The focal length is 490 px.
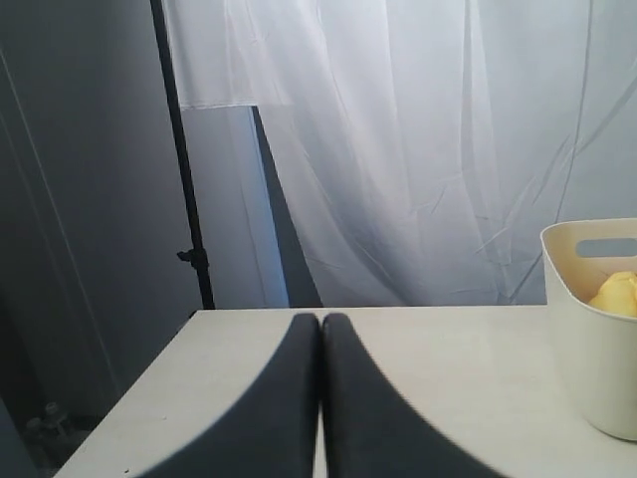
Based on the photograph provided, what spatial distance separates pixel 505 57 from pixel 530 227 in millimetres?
287

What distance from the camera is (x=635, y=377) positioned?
44.7 cm

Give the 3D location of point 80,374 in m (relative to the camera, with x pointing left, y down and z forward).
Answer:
(0.746, 0.499, 1.559)

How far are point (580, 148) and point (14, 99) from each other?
1234 millimetres

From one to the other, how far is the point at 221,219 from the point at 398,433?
3.823 ft

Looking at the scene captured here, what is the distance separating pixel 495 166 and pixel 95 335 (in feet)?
4.041

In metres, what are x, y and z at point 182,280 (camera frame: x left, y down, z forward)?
(0.349, 0.166, 1.276)

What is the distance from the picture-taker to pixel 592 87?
73.2cm

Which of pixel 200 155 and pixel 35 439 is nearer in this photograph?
pixel 200 155

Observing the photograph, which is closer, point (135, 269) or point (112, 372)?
point (135, 269)

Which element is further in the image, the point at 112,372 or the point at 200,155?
the point at 112,372

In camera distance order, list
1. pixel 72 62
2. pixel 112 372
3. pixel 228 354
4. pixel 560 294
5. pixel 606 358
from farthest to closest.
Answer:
pixel 112 372 → pixel 72 62 → pixel 228 354 → pixel 560 294 → pixel 606 358

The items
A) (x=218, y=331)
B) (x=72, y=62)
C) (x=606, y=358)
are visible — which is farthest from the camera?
(x=72, y=62)

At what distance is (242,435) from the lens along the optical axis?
68 mm

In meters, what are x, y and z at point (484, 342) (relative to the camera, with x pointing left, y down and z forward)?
(-0.227, 0.170, 0.669)

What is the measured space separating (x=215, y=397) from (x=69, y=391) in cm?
123.6

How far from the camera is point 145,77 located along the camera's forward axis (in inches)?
41.80

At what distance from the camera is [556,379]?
1.900 feet

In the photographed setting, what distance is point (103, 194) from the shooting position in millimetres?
1241

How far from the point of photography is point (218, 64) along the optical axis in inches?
36.13

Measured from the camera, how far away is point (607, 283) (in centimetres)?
60.0

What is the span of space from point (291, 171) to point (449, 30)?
1.321ft

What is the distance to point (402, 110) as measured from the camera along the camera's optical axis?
0.836 m
